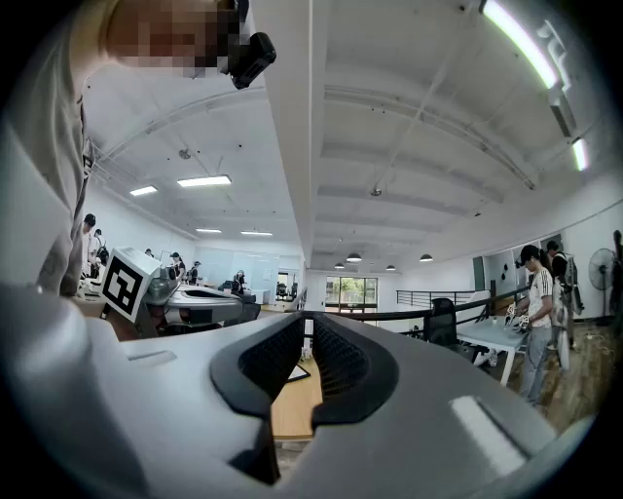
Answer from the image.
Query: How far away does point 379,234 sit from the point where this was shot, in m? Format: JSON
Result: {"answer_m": 6.235}
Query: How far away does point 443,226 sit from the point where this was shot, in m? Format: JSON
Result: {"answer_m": 4.981}
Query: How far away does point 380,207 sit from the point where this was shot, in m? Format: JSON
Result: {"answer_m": 4.464}
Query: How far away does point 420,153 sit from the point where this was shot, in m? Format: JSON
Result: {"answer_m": 2.257}
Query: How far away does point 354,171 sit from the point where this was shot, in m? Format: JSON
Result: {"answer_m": 3.170}
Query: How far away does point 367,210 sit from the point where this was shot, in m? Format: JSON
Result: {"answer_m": 4.723}
